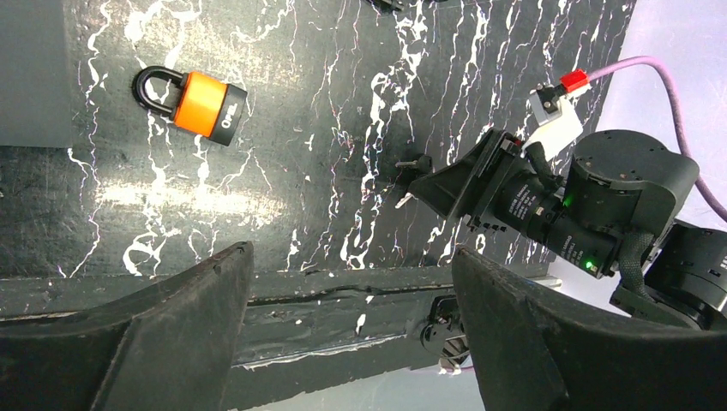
Exceeds 9 cm in width: the orange-bodied padlock? (yes/no) no
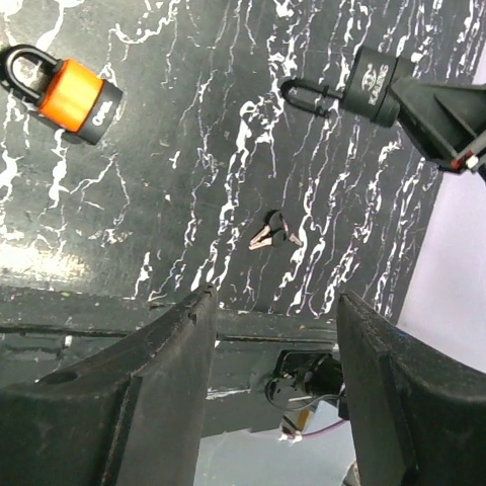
Exceeds 5.2 cm in width: the padlock located at <79, 98>? (yes/no) no
